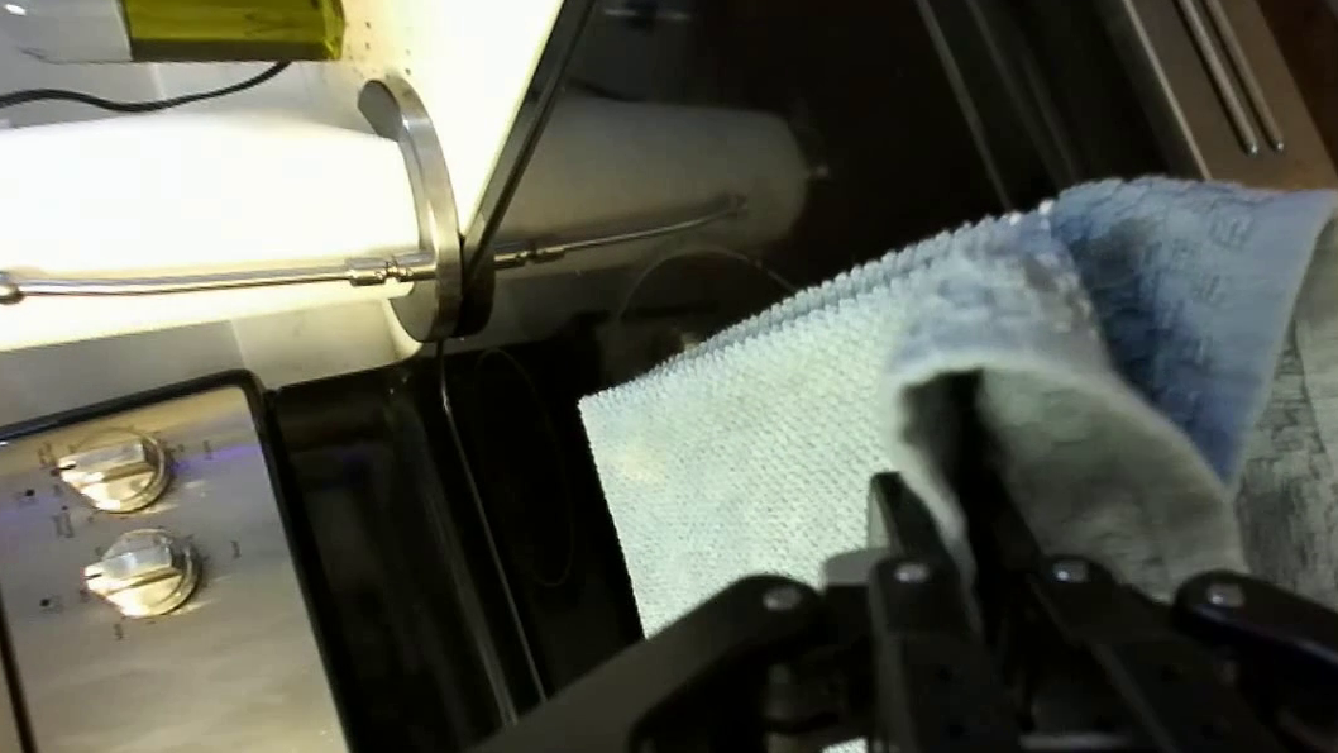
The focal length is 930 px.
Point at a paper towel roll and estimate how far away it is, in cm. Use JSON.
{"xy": [163, 194], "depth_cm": 50.0}
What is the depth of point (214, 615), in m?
0.563
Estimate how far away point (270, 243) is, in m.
0.522
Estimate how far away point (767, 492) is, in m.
0.314
